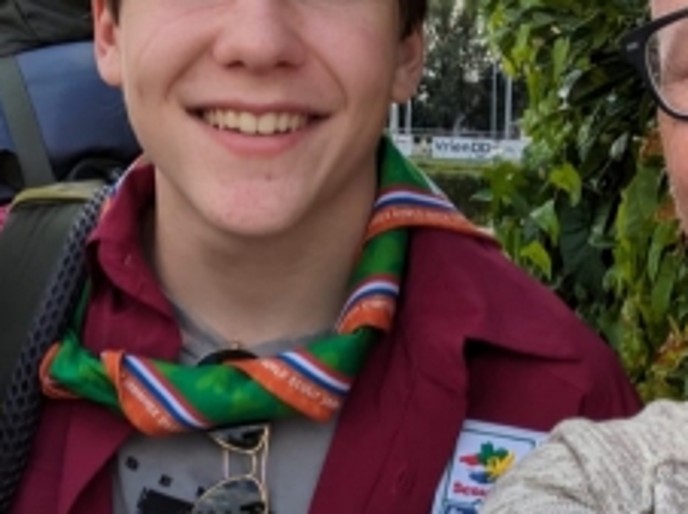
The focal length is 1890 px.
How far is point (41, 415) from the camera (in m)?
0.921
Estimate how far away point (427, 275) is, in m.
0.930
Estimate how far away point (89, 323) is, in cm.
93.2
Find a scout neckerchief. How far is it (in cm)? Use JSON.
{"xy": [272, 372], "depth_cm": 88.5}
